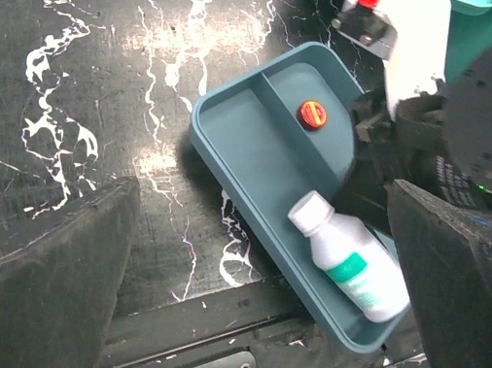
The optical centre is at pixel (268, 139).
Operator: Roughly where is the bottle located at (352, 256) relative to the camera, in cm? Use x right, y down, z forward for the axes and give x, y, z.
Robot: (5.8, 8.1, 28.8)
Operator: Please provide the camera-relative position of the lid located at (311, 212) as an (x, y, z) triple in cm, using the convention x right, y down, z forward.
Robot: (3.1, 5.2, 30.1)
